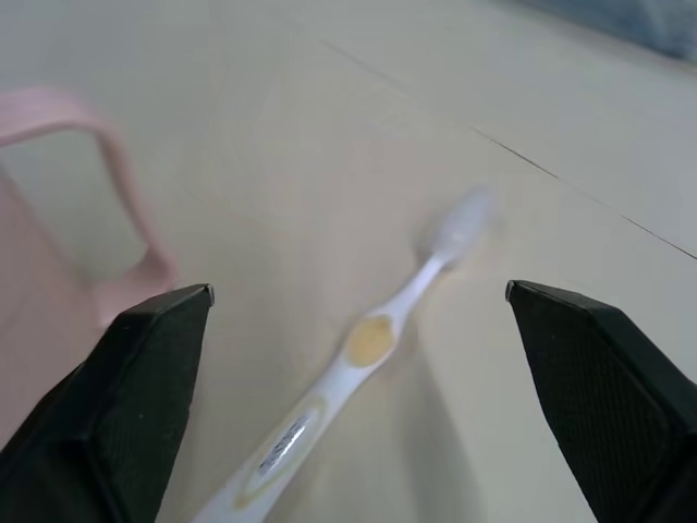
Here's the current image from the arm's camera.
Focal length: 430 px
**Where in the image do you see a toothbrush, and how far from the camera (in metres)?**
x=359, y=354, 0.17 meters

